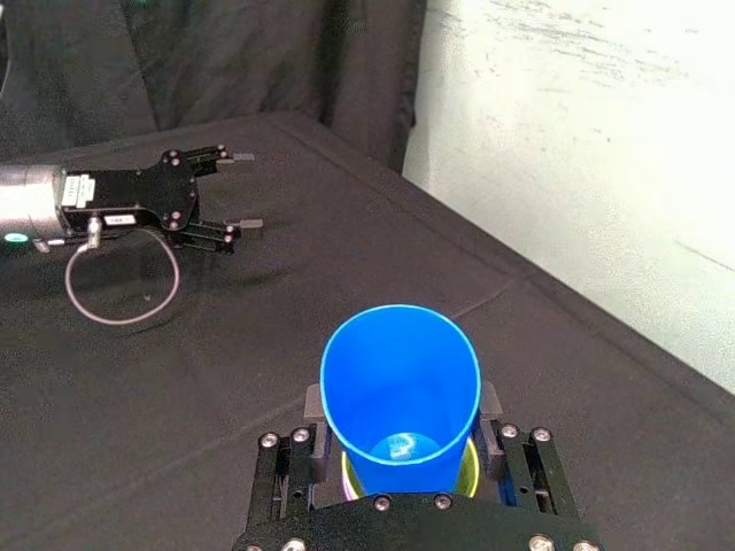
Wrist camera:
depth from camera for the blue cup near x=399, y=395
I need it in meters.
0.203 meters
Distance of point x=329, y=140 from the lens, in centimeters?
72.4 centimeters
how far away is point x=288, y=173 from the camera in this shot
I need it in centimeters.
63.3 centimeters
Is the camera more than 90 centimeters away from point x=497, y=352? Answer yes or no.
no
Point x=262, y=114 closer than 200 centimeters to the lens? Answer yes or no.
yes
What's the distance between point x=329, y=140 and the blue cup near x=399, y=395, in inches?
23.5 inches
